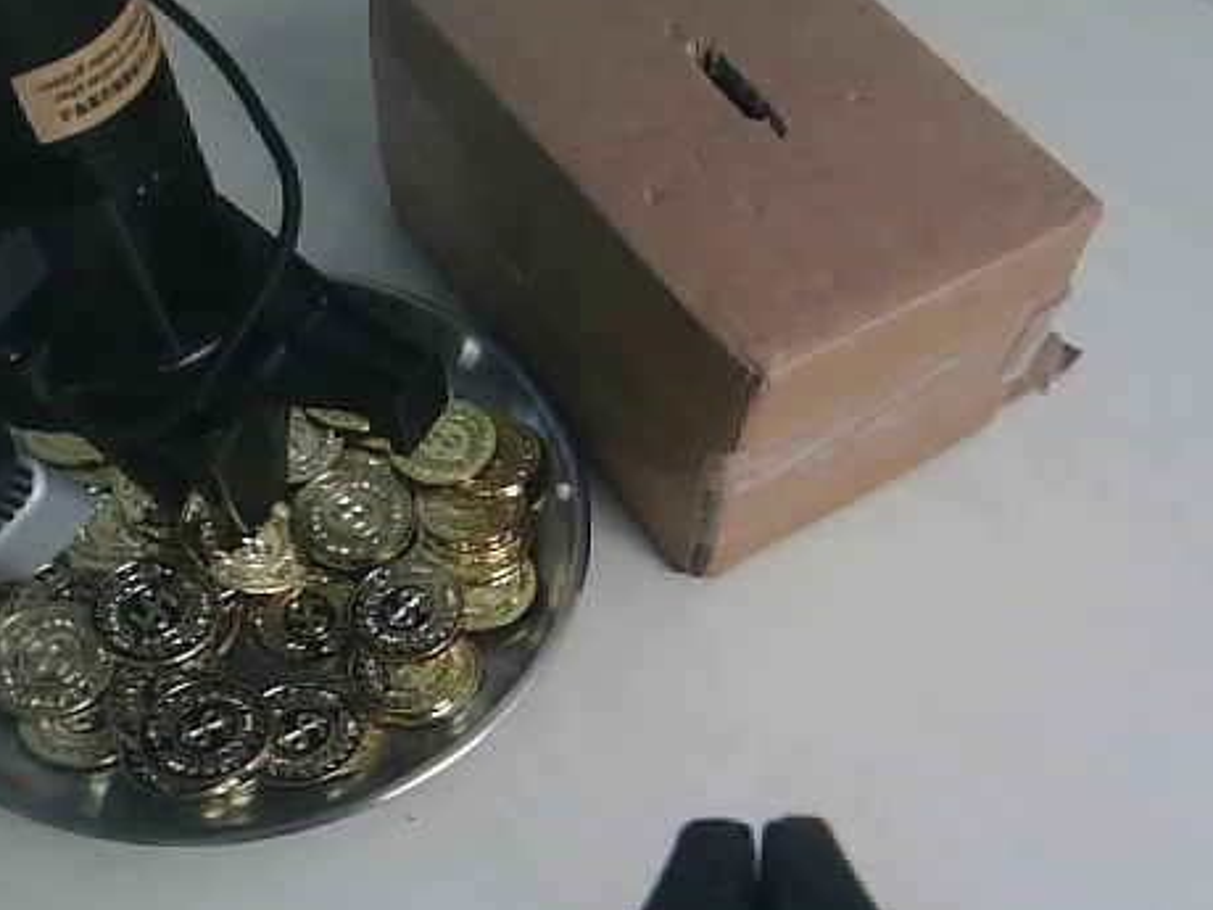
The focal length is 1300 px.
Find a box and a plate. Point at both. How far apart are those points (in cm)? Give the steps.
Box: at (726, 212), depth ≈ 35.5 cm
Plate: at (552, 581), depth ≈ 39.2 cm
Offset in the image plane ≈ 11.5 cm
Depth offset = 39.2 - 35.5 = 3.7 cm
Total distance = sqrt(offset in the image plane^2 + depth offset^2) = sqrt(11.5^2 + 3.7^2) = 12.1 cm
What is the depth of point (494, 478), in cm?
40.8
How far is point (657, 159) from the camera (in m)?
0.36
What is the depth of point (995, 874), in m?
0.38
